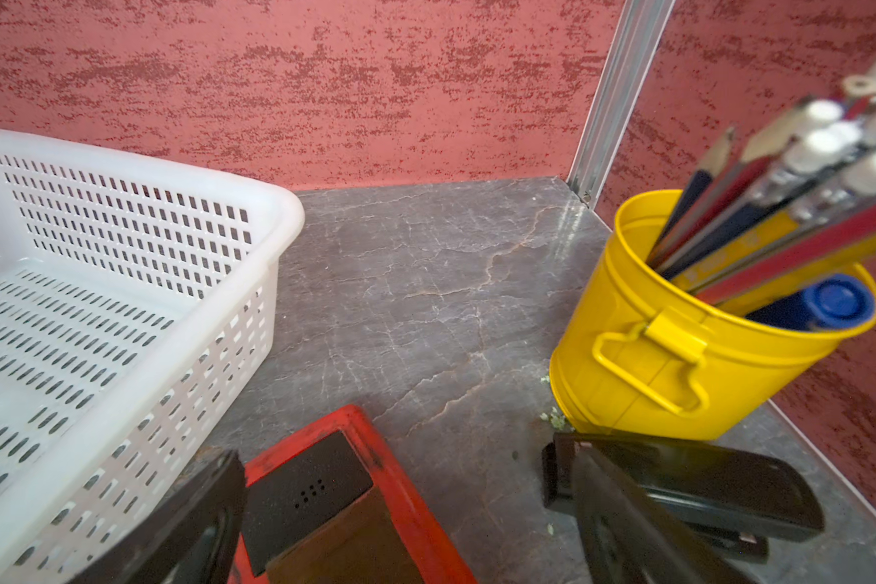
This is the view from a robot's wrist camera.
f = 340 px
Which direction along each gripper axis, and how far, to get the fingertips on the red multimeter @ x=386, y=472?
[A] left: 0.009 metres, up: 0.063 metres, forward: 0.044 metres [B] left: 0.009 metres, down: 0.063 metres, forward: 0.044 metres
B
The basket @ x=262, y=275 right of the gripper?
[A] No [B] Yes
A
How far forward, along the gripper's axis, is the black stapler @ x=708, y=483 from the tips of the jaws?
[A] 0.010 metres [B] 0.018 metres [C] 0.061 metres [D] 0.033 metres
D
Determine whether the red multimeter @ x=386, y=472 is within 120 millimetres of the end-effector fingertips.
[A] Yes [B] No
A
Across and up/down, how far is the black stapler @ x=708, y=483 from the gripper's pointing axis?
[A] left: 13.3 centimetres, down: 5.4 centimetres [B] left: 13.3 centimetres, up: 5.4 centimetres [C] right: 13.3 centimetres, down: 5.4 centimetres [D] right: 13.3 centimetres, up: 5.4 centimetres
C
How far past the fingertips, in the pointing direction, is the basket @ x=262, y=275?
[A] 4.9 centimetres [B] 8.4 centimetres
B
